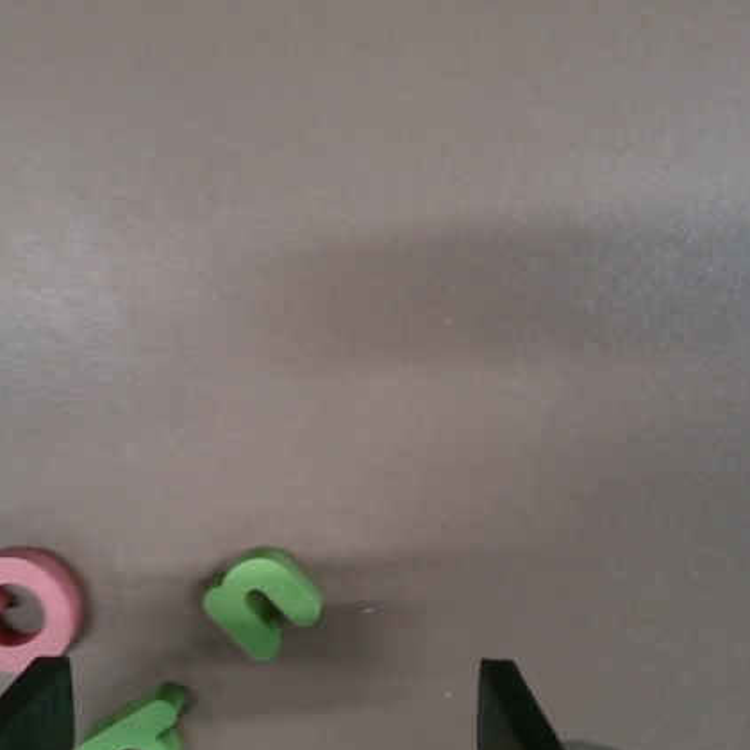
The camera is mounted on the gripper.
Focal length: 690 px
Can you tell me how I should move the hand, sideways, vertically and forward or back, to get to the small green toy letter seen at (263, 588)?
Left: 0.4 cm / up: 2.2 cm / forward: 1.4 cm
